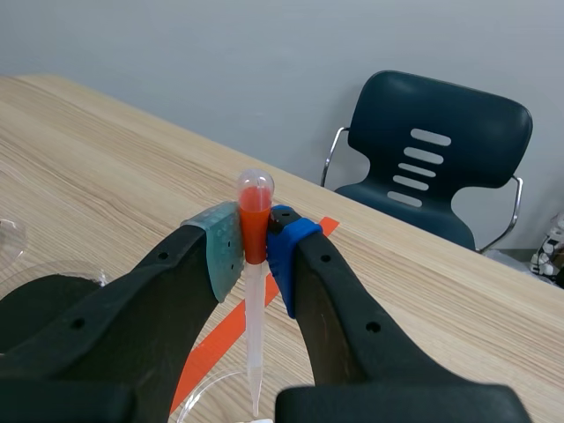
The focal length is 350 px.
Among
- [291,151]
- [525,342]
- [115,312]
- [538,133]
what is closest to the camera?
[115,312]

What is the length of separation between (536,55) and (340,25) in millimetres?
610

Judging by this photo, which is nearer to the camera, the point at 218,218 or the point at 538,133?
the point at 218,218

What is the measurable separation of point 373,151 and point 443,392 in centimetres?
101.2

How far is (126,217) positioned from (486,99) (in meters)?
0.890

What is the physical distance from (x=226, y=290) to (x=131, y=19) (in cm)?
95.1

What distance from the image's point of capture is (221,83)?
3.159ft

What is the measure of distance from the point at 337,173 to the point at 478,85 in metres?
0.511

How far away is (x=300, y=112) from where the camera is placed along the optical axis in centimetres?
104.2

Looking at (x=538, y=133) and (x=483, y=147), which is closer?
(x=483, y=147)

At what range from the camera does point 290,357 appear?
0.261 metres

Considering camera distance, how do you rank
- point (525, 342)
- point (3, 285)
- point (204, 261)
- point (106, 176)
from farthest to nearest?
point (106, 176) → point (525, 342) → point (3, 285) → point (204, 261)

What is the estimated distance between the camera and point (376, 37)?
3.080 feet

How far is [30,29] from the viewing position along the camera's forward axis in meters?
0.823

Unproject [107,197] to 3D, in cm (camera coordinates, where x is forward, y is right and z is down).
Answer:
(38.6, -20.2, -1.4)

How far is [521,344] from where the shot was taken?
1.011ft

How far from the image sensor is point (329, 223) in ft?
1.366

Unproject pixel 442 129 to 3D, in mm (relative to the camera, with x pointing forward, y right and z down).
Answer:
(922, 418, -217)

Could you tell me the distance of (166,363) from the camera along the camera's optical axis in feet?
0.259

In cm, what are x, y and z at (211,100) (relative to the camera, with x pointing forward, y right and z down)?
(98.9, -21.9, -31.6)

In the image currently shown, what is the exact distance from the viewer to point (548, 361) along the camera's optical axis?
0.971 feet

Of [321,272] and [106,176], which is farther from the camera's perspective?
[106,176]

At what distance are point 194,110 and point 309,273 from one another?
3.303 ft
